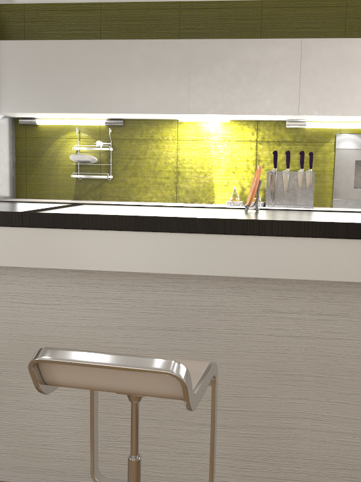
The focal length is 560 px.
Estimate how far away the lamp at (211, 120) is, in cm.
365.2
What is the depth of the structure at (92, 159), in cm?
371.4
